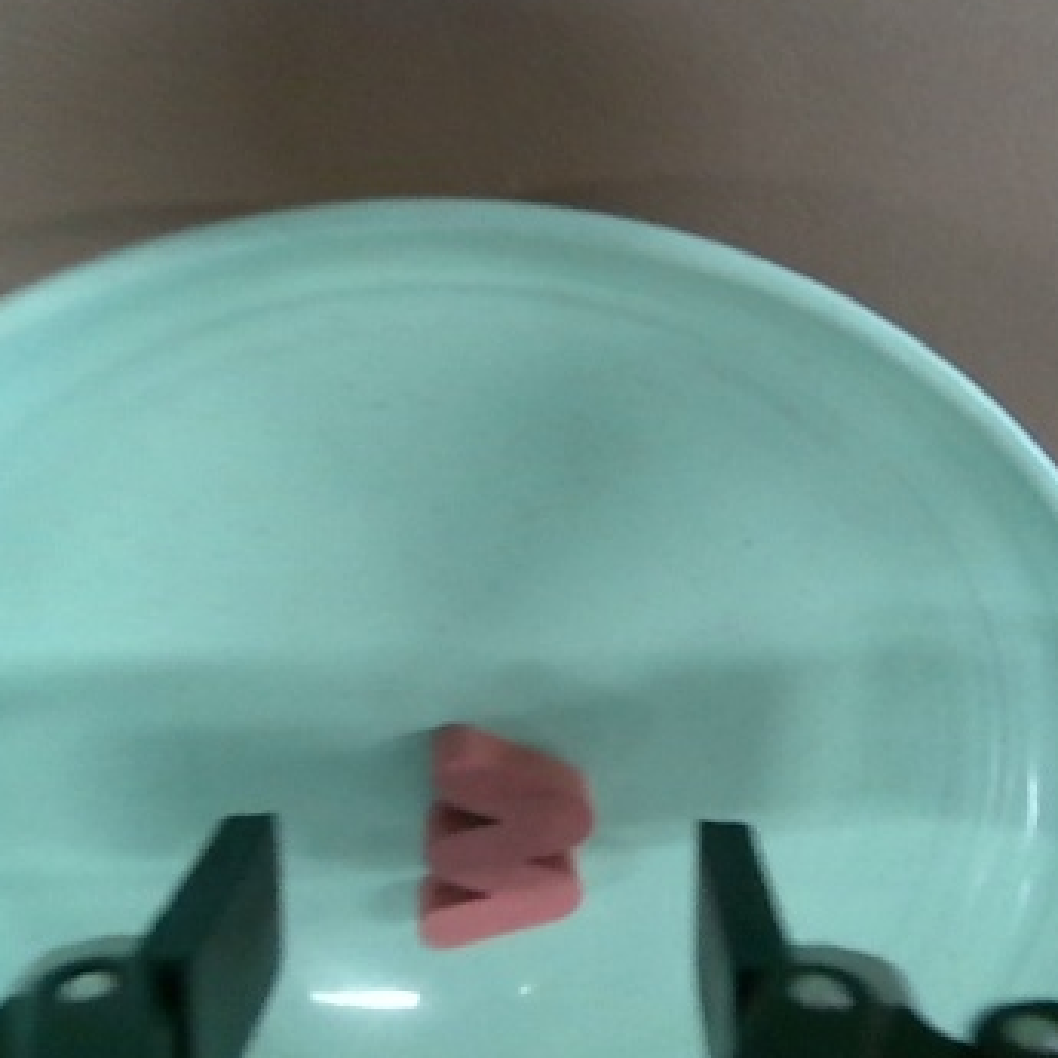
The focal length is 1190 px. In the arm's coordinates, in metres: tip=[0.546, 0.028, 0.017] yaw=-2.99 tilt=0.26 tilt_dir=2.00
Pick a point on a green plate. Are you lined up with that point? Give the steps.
Green plate: at (262, 498)
Where the gripper would land: (492, 829)
Offset right in the image ≈ -0.028 m
Offset up in the image ≈ 0.053 m
Image right, in the arm's axes = (cos(yaw), sin(yaw)) = (cos(-2.99), sin(-2.99)) = (-0.989, -0.151)
Image up, in the arm's axes = (-sin(yaw), cos(yaw)) = (0.151, -0.989)
Move = offset right × image right + offset up × image up = -0.028 × (-0.989, -0.151) + 0.053 × (0.151, -0.989) = (0.036, -0.048) m
Target = tip + move = (0.546, 0.028) + (0.036, -0.048) = (0.582, -0.020) m
Length of the move = √(0.036² + (-0.048)²) = 0.060 m
Lined up (within 0.02 m)? 0.060 ≥ 0.02, so no
